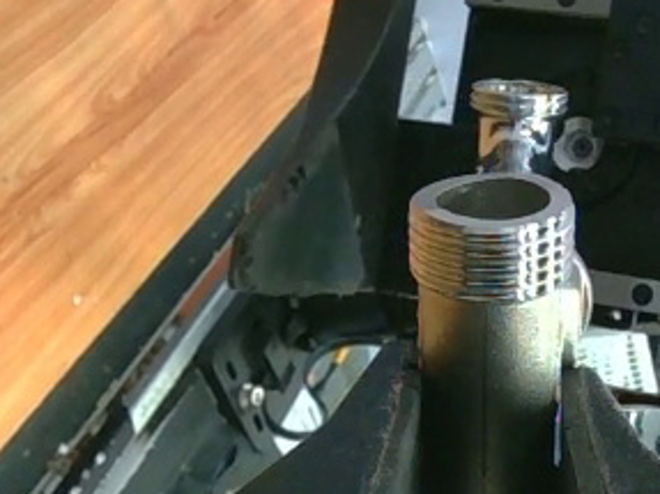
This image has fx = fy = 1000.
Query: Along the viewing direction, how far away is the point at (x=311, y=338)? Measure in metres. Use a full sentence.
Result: Relative to the camera, the point at (x=311, y=338) sits at a depth of 0.564 m.
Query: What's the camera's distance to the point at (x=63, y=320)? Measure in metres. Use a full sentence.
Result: The point at (x=63, y=320) lies at roughly 0.423 m from the camera.
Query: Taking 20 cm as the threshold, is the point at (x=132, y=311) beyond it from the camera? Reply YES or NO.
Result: YES
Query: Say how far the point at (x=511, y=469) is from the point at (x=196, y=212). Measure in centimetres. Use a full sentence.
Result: Measured in 3D, the distance from the point at (x=511, y=469) to the point at (x=196, y=212) is 40.3 cm.
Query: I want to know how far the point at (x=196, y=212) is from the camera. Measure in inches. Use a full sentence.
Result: Measured from the camera, the point at (x=196, y=212) is 20.1 in away.
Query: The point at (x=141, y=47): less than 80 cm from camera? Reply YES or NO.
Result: YES
